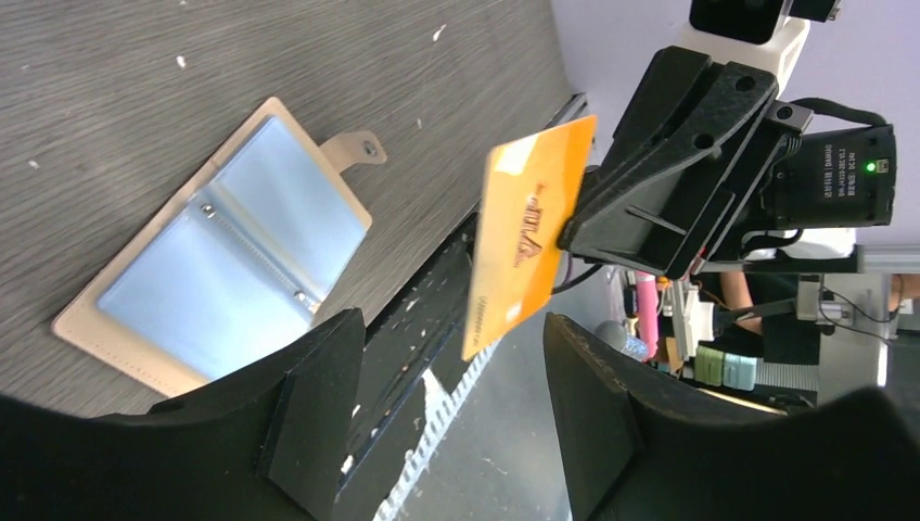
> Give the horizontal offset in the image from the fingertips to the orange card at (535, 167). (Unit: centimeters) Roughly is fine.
From here, 3 cm to the right.
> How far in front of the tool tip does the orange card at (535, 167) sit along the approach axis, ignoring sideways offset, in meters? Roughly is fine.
0.03 m or so.
